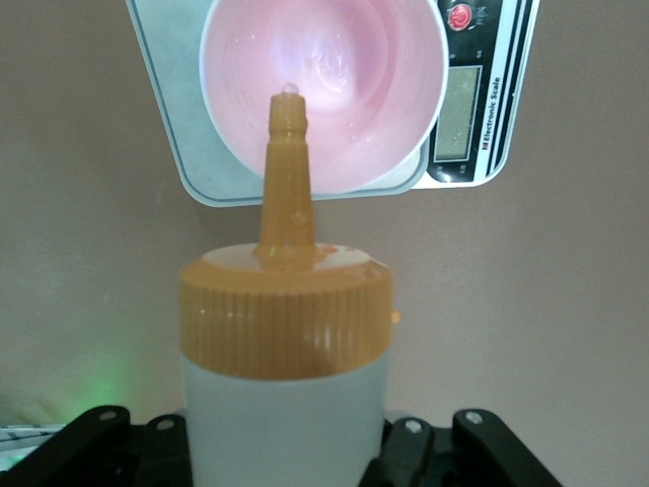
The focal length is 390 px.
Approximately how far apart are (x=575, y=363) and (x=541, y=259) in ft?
0.461

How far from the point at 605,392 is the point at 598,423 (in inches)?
2.19

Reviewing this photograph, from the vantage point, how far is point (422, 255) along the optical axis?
0.304 meters

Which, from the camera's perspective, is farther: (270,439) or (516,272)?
(516,272)

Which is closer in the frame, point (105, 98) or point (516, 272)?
point (105, 98)

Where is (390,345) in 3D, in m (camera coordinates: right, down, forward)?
(0.059, 0.092, 0.361)

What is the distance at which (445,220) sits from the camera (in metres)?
0.287

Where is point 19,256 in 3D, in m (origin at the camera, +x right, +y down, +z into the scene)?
(-0.247, 0.009, 0.312)

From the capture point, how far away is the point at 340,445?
8.5 centimetres

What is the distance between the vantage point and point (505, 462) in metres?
0.089

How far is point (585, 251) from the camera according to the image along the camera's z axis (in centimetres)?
30.0

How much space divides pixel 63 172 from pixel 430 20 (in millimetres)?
265

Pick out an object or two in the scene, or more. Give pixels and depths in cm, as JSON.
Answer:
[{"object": "pink cup", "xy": [325, 82], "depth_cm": 19.8}, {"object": "bottle", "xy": [286, 406], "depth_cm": 7.6}]

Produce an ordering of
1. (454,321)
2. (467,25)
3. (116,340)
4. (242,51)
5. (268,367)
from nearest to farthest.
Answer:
(268,367) < (242,51) < (467,25) < (454,321) < (116,340)

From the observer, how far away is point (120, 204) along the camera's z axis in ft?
0.932

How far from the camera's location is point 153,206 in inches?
11.20

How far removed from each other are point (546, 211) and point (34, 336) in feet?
1.488

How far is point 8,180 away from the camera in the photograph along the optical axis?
0.901ft
